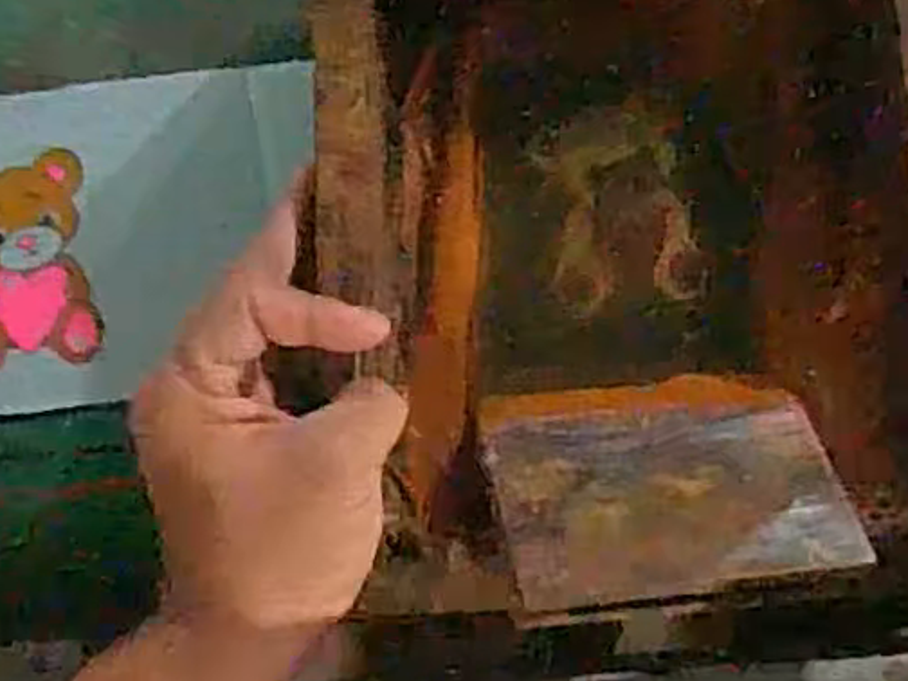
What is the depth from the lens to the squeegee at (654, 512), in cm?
40.7
